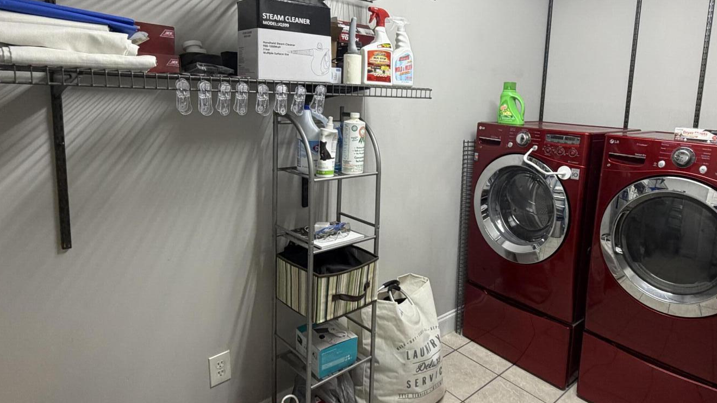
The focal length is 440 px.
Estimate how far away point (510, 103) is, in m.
2.546
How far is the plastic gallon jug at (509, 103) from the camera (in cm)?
259.1
